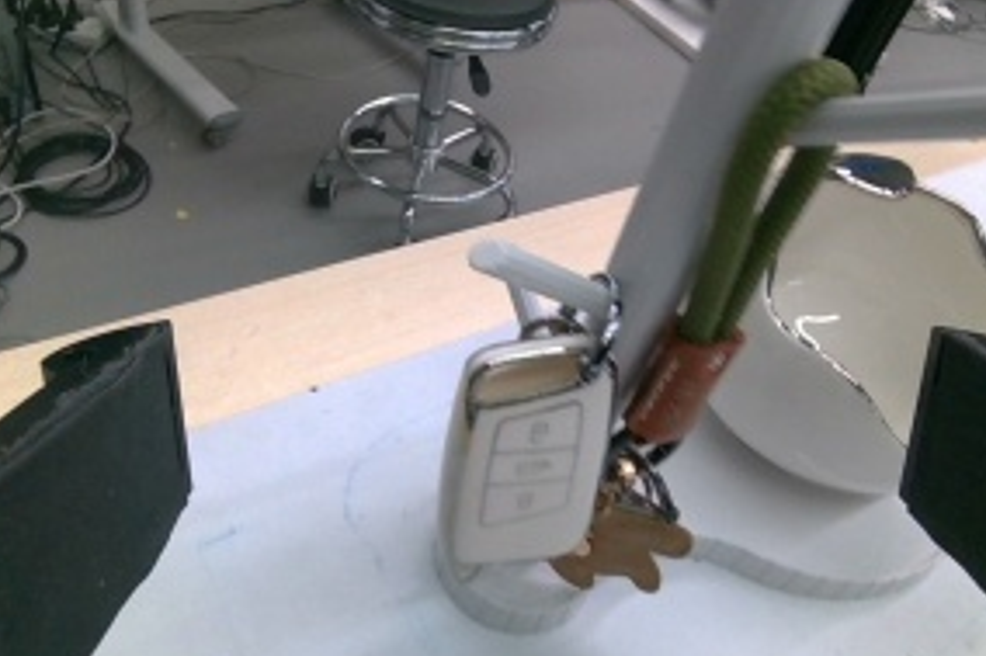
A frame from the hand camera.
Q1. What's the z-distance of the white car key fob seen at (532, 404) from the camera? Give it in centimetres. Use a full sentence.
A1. Along the camera's viewing axis, the white car key fob seen at (532, 404) is 16.9 centimetres out.

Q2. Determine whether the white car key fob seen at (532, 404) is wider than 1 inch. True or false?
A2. True

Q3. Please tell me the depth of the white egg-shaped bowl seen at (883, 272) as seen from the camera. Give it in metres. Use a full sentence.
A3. The camera is separated from the white egg-shaped bowl seen at (883, 272) by 0.321 metres.

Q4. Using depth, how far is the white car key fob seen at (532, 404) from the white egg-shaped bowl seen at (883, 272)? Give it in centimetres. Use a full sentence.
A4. The real-world distance between the white car key fob seen at (532, 404) and the white egg-shaped bowl seen at (883, 272) is approximately 22.7 centimetres.

